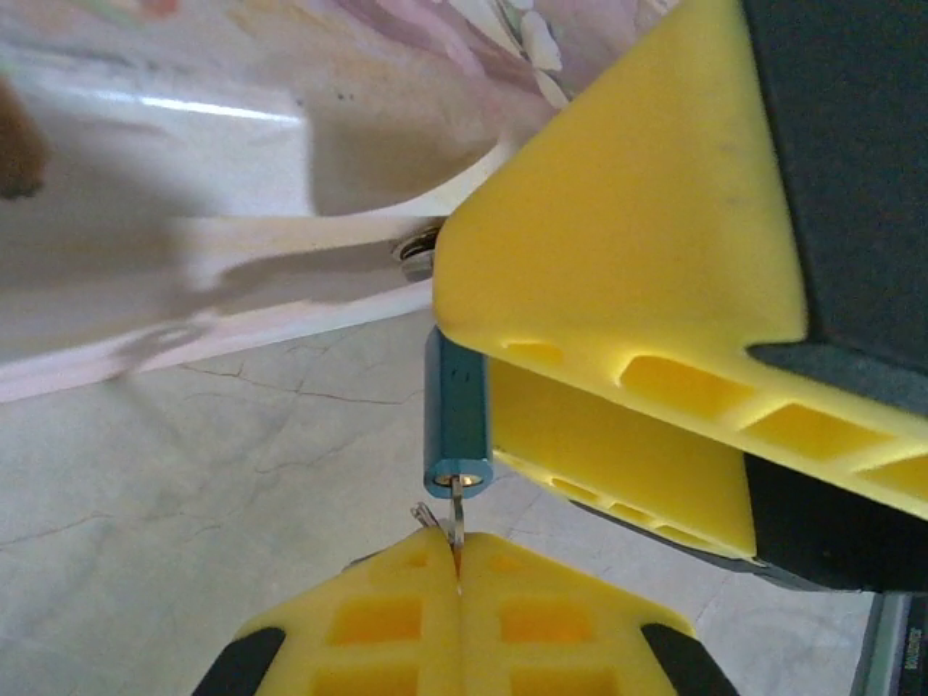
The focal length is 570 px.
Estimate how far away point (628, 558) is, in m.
0.197
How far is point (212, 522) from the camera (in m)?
0.112
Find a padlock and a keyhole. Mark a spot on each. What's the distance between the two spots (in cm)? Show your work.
Padlock: pixel (457, 413), depth ~ 9.0 cm
Keyhole: pixel (467, 476), depth ~ 9.2 cm
Offset in the image plane ~ 1.0 cm
Depth offset = 9.2 - 9.0 = 0.2 cm
Distance = sqrt(offset in the image plane**2 + depth offset**2) = sqrt(1.0**2 + 0.2**2) = 1.0 cm
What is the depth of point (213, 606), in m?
0.107
